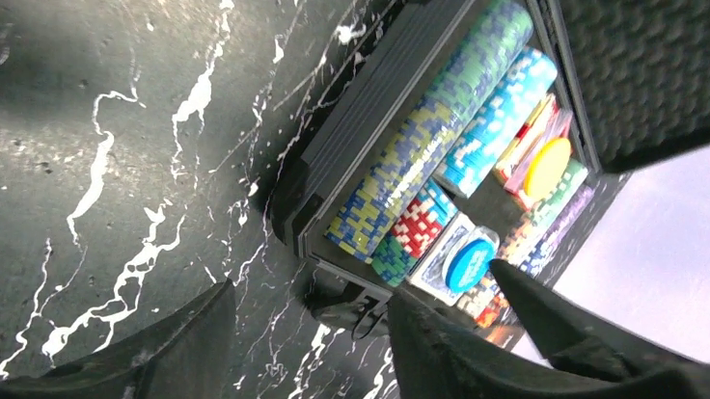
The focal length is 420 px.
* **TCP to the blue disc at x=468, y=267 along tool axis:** 4.3 inches
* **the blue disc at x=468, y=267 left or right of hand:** Right
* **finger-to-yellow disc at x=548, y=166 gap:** 10.0 inches
